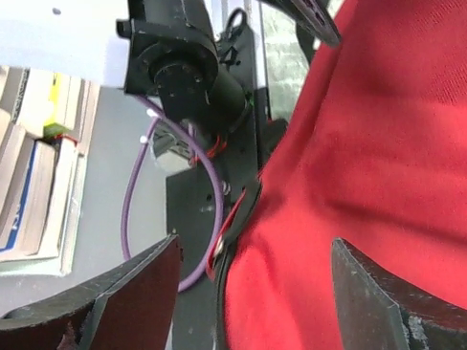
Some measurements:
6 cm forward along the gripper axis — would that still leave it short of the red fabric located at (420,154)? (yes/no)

No.

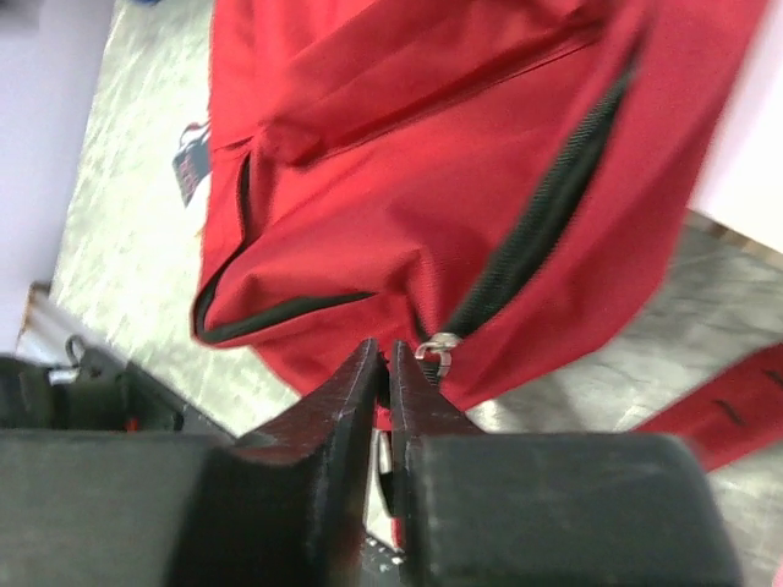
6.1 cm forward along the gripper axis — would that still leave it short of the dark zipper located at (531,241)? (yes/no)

No.

